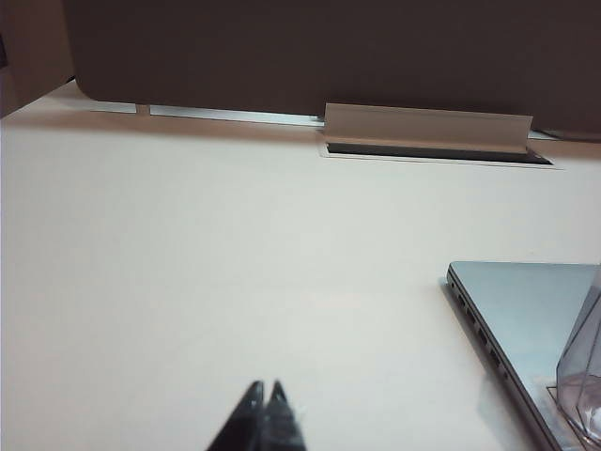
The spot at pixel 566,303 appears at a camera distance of 35.0 cm.
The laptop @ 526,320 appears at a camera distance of 32.7 cm.
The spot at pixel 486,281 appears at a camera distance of 36.7 cm.
